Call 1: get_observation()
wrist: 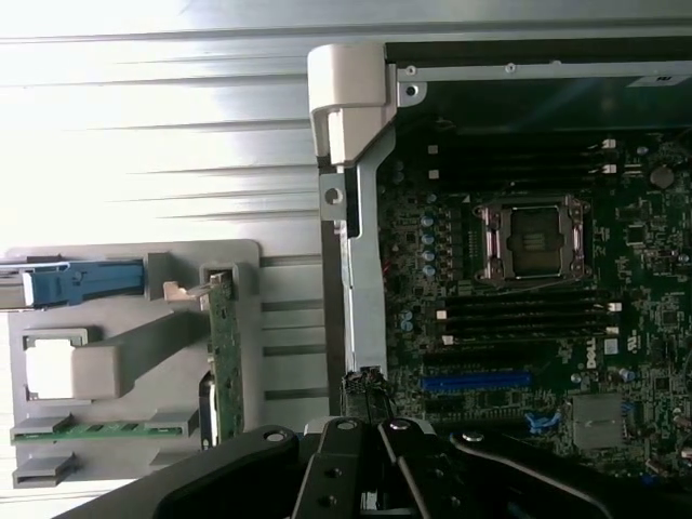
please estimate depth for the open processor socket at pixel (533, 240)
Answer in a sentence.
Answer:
The depth at the open processor socket at pixel (533, 240) is 36.0 cm.
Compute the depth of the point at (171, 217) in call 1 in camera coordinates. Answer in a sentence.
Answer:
From the lens, the point at (171, 217) in call 1 is about 37.2 cm away.
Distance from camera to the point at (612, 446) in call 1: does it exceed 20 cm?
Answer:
yes
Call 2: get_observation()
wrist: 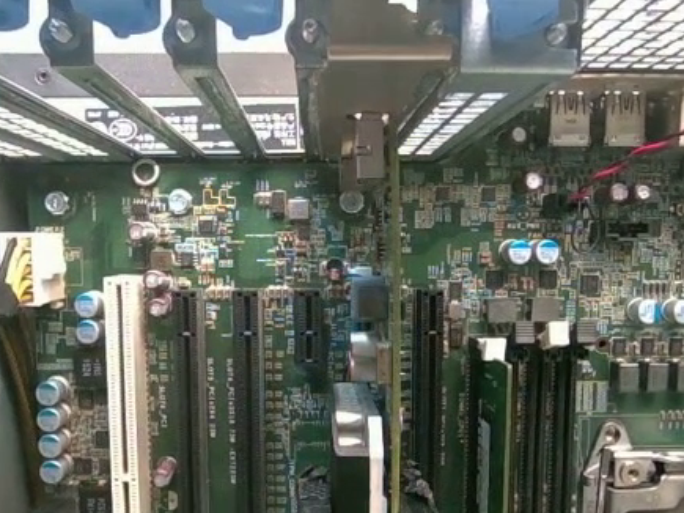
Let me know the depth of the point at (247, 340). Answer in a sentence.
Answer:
Looking through the camera, the point at (247, 340) is about 21.1 cm away.
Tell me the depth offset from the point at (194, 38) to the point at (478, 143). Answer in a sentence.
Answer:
The depth gap between the point at (194, 38) and the farther point at (478, 143) is 11.1 cm.
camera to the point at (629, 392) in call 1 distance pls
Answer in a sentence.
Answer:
The range from the camera to the point at (629, 392) in call 1 is 37.1 cm.
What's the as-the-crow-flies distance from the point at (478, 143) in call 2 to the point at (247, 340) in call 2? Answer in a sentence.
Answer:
The real-world distance between the point at (478, 143) in call 2 and the point at (247, 340) in call 2 is approximately 10.3 cm.
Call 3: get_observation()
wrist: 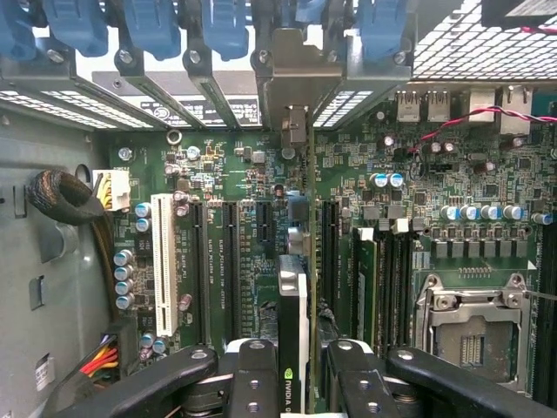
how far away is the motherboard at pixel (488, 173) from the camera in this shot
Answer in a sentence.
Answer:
Relative to the camera, the motherboard at pixel (488, 173) sits at a depth of 21.4 cm.
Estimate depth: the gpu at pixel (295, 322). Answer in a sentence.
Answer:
The z-distance from the camera to the gpu at pixel (295, 322) is 12.8 cm.
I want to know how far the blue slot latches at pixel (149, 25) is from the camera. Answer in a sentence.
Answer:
Seen from the camera, the blue slot latches at pixel (149, 25) lie at a depth of 8.7 cm.
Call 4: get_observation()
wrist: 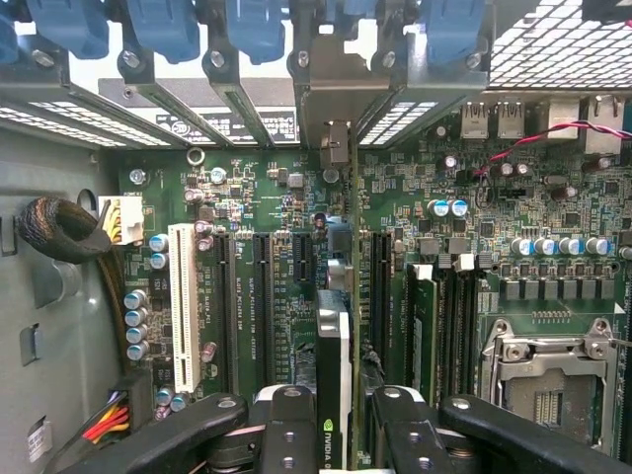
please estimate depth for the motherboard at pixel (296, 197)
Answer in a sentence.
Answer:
The camera is separated from the motherboard at pixel (296, 197) by 20.3 cm.
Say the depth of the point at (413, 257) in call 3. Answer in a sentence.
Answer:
The depth at the point at (413, 257) in call 3 is 21.9 cm.
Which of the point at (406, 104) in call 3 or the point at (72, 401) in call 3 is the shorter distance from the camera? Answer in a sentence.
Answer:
Between the point at (406, 104) in call 3 and the point at (72, 401) in call 3, the one closer to the camera is the point at (72, 401) in call 3.
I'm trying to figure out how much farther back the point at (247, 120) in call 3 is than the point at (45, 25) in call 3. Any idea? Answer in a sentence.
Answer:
The depth of the point at (247, 120) in call 3 minus the depth of the point at (45, 25) in call 3 comes out to 10.6 cm.
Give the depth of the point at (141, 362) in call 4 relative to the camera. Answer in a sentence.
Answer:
The z-distance from the camera to the point at (141, 362) in call 4 is 20.7 cm.
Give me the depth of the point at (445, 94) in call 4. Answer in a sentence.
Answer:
The camera is separated from the point at (445, 94) in call 4 by 9.9 cm.
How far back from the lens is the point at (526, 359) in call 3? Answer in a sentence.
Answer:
The camera is separated from the point at (526, 359) in call 3 by 22.6 cm.
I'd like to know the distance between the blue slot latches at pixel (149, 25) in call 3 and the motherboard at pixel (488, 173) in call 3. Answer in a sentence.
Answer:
The distance separating the blue slot latches at pixel (149, 25) in call 3 and the motherboard at pixel (488, 173) in call 3 is roughly 21.0 cm.
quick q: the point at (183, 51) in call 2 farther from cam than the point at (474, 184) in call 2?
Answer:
no
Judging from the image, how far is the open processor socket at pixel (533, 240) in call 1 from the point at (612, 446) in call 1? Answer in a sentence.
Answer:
A straight line from the open processor socket at pixel (533, 240) in call 1 to the point at (612, 446) in call 1 would be 19.3 cm long.
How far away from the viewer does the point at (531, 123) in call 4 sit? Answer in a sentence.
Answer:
The camera is separated from the point at (531, 123) in call 4 by 18.8 cm.
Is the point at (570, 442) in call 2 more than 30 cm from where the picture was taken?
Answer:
no
